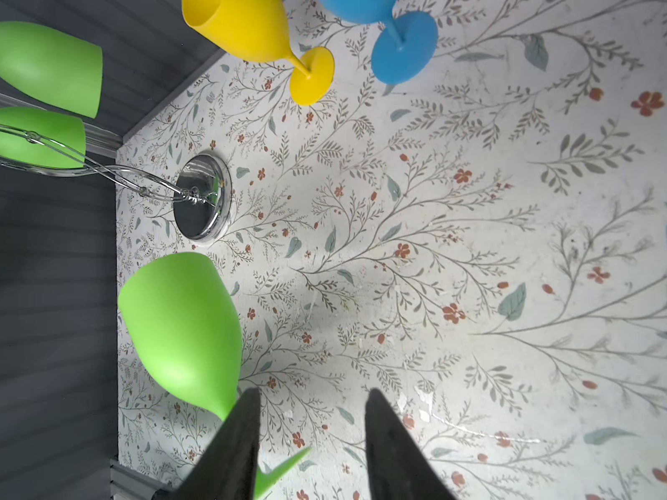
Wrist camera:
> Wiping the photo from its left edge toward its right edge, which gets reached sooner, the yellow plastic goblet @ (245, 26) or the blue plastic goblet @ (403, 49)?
The yellow plastic goblet.
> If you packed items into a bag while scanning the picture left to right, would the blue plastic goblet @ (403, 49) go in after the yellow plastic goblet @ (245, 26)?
Yes.
